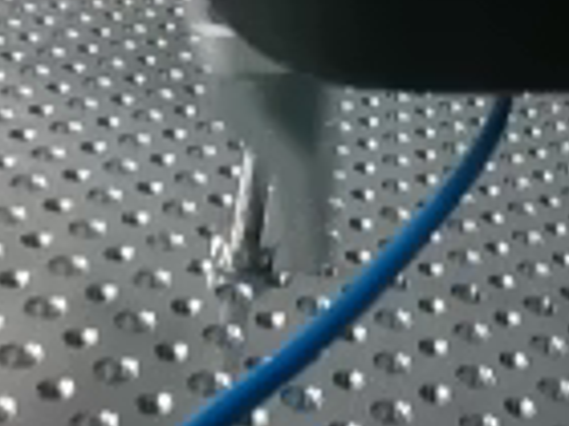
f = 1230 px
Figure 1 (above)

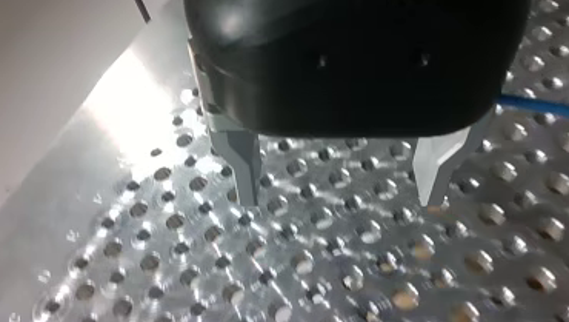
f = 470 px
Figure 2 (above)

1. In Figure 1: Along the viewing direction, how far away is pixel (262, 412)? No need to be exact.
around 27 cm
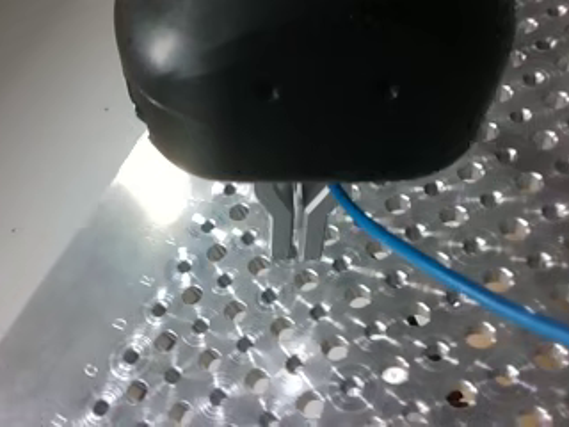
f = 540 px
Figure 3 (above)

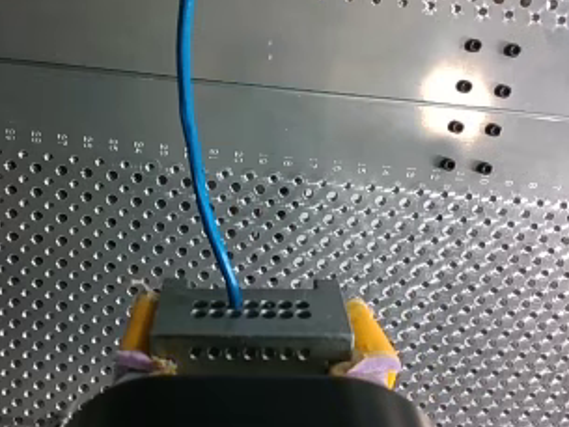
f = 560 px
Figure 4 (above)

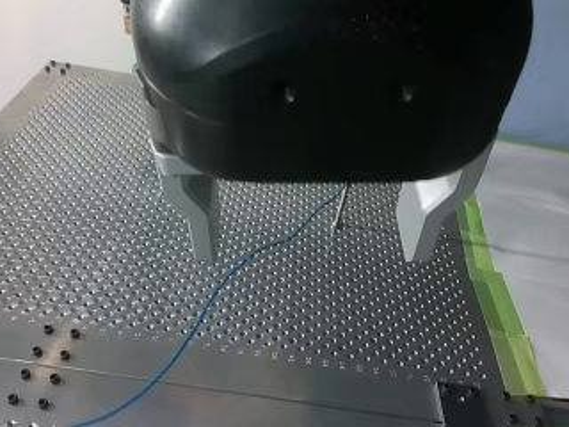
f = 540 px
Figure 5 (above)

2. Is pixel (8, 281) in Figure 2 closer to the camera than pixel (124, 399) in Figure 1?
yes
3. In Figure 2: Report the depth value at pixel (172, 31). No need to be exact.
around 28 cm
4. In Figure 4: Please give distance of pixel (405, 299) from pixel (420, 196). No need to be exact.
around 9 cm
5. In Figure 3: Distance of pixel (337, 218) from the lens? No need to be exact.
around 21 cm
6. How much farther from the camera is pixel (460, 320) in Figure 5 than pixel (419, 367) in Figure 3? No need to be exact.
54 cm
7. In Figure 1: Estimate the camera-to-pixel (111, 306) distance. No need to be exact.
around 29 cm
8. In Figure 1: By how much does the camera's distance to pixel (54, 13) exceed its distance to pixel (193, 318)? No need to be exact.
around 18 cm
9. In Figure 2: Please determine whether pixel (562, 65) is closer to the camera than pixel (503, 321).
no
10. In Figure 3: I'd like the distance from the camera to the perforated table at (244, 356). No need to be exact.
around 19 cm
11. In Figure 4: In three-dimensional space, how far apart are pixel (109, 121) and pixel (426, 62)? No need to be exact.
around 25 cm
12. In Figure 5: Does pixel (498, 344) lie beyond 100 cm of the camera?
no
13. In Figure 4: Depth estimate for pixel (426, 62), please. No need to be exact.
around 44 cm
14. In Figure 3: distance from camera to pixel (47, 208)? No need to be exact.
around 124 cm
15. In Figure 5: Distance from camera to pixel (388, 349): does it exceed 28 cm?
yes
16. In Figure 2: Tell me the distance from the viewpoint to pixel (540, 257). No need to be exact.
around 16 cm
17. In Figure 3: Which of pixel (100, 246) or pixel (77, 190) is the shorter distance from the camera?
pixel (100, 246)
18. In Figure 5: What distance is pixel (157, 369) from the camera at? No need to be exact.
around 58 cm
